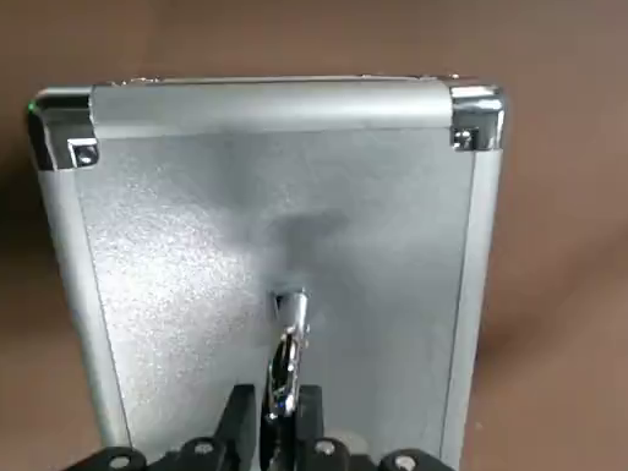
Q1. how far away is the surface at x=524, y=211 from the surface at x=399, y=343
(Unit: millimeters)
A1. 215

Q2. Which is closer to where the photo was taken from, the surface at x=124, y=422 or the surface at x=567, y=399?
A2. surface at x=124, y=422

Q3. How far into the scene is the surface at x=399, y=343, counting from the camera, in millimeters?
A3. 182

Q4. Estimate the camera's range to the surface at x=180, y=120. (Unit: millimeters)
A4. 145

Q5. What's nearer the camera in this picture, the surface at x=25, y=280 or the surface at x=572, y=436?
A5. surface at x=25, y=280

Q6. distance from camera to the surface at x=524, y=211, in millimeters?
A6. 350

